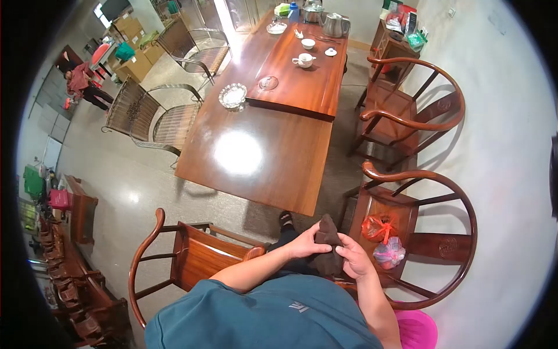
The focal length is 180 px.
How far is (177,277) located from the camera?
2.832ft

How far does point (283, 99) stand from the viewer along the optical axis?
810 mm

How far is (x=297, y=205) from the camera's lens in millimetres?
739

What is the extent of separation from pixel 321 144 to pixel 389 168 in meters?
1.089

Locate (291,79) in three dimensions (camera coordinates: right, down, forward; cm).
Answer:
(0.8, -51.3, 85.4)

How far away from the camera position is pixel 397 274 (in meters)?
0.889

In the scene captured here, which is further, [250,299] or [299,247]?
[299,247]

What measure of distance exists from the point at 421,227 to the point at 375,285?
871mm

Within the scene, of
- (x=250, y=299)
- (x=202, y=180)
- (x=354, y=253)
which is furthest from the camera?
(x=202, y=180)

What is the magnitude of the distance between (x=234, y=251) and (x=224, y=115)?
0.740 metres

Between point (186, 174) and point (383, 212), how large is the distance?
1123 millimetres

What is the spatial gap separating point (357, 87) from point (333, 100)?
145.1 cm

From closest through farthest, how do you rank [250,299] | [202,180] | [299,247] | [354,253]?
[250,299] → [354,253] → [299,247] → [202,180]

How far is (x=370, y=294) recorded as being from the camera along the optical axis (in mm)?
341

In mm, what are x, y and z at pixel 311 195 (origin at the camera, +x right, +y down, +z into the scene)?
(86, 78, 742)

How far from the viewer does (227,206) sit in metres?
1.507

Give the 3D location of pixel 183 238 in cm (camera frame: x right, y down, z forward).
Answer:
(-70.4, 40.7, 97.4)

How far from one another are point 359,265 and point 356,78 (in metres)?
2.200

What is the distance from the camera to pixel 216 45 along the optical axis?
7.402 ft

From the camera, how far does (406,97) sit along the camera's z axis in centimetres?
125.0

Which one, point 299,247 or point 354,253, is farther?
point 299,247

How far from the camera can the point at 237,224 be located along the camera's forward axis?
57.06 inches
